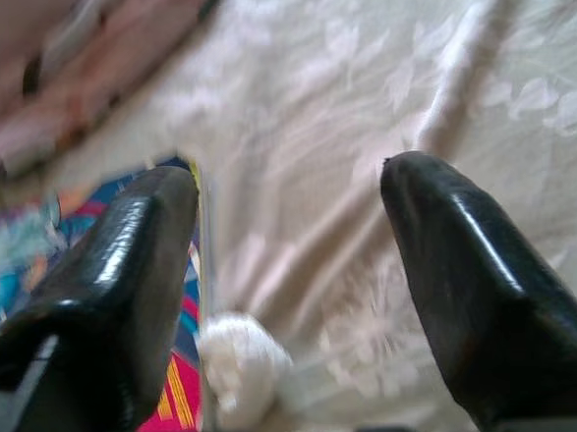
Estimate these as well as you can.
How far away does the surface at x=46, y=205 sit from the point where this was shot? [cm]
24.8 centimeters or so.

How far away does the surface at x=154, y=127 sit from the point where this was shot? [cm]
27.4 centimeters or so.

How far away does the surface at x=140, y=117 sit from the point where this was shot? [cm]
28.2 centimeters or so.

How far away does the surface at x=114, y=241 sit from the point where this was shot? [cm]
6.1 centimeters or so.

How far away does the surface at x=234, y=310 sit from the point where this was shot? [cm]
19.3 centimeters or so.

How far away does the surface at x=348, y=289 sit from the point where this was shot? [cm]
18.8 centimeters or so.

